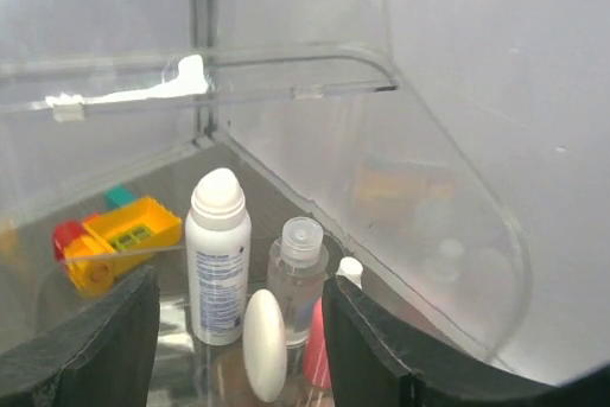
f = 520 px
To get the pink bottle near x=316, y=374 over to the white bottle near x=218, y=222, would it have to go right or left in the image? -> Left
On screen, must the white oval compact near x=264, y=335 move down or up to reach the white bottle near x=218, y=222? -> Up
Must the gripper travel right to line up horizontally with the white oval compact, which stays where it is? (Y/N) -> Y
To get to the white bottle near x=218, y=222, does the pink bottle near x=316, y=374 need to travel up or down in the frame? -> Up
